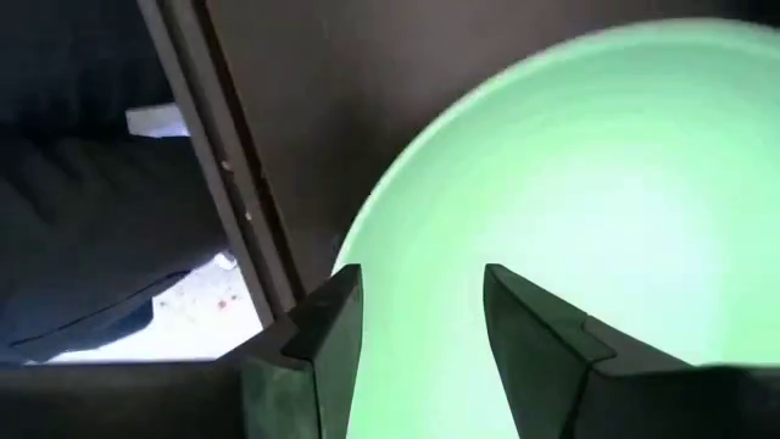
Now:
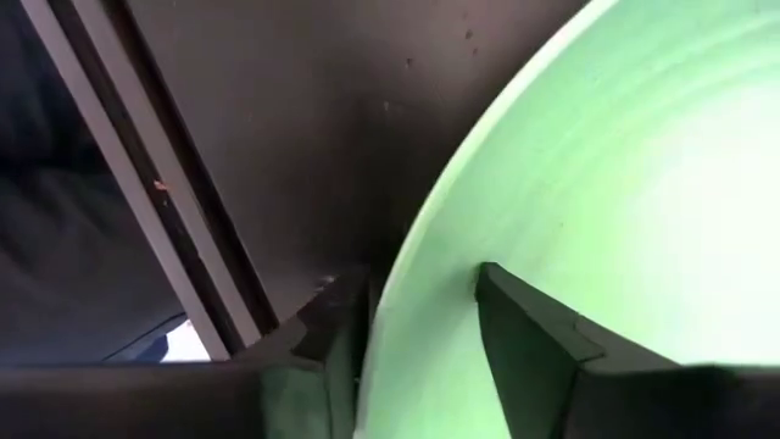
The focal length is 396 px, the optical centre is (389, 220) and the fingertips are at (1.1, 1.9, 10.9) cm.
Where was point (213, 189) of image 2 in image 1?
[263, 176]
